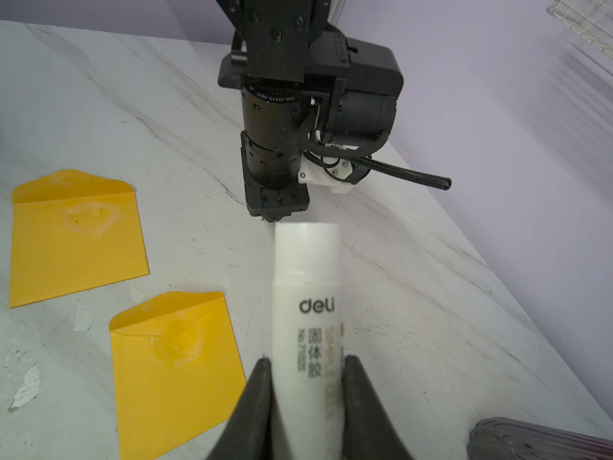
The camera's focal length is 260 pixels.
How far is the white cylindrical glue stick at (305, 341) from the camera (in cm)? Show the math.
Real size ≈ 2.1 cm
Opposite edges: (271, 341), (340, 341)
Size in the image = 340 - 271 = 69 px
Distance from the camera = focal length × real size / size in the image = 260 × 2.1 / 69 = 7.9 cm
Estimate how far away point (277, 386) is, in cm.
7.6
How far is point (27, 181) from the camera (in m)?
0.29
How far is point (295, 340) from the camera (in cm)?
7.6
